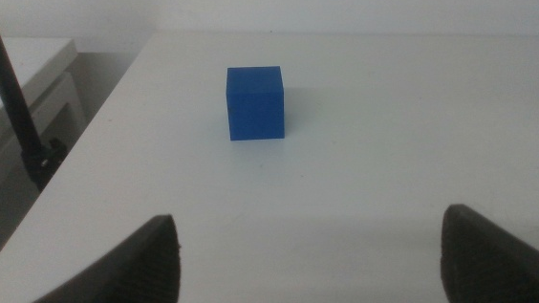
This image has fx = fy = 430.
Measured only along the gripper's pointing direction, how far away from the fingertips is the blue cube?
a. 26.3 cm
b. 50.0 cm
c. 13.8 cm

a

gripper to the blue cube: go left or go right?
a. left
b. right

a

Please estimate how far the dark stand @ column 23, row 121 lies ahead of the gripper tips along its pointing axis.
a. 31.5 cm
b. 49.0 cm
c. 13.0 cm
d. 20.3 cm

a

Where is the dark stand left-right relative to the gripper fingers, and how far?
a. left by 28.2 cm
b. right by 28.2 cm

a

